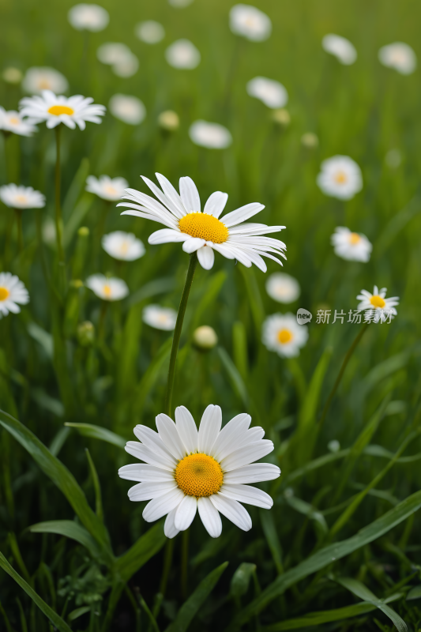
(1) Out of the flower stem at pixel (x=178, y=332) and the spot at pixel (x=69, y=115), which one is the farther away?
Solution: spot at pixel (x=69, y=115)
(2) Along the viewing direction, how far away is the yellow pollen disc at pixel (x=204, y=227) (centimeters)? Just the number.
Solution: 26.7
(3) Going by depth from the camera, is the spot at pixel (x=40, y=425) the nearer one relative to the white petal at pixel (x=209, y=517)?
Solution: nope
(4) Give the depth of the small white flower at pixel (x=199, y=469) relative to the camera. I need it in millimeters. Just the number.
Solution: 271
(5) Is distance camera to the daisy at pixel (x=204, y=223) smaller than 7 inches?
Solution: nope
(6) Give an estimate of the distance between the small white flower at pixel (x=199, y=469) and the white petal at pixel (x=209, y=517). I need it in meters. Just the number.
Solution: 0.016
